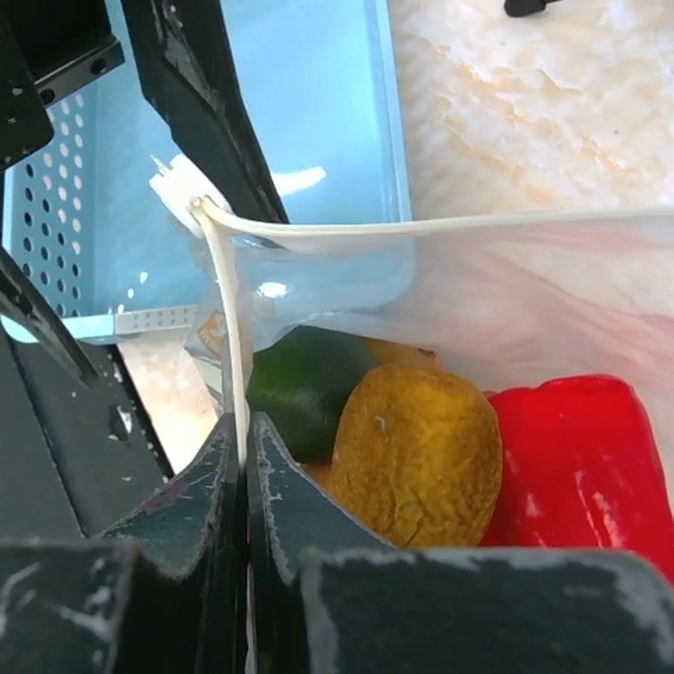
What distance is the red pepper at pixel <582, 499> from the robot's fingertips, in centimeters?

12.0cm

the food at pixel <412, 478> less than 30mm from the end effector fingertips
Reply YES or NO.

NO

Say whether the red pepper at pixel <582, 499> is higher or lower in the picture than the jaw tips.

lower

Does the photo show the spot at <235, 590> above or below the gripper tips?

below

